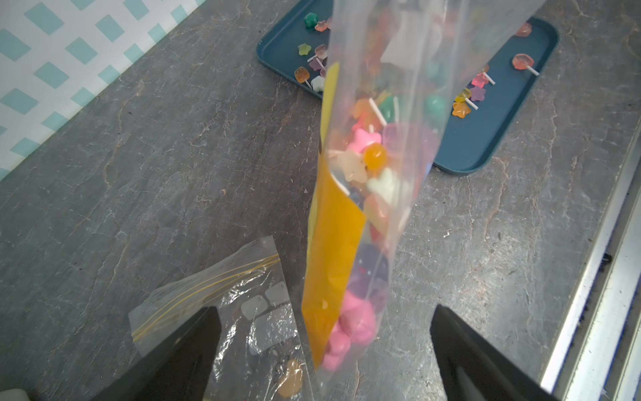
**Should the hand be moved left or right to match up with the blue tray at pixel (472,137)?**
right

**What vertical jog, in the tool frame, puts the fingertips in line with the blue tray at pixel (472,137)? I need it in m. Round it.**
up 0.02 metres

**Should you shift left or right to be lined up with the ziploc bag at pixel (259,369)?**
left

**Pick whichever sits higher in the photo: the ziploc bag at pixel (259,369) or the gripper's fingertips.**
the gripper's fingertips

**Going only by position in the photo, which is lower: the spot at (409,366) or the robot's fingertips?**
the spot at (409,366)

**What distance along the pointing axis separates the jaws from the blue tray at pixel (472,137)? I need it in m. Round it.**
0.21 metres

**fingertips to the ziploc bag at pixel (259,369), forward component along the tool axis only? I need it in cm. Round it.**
6 centimetres

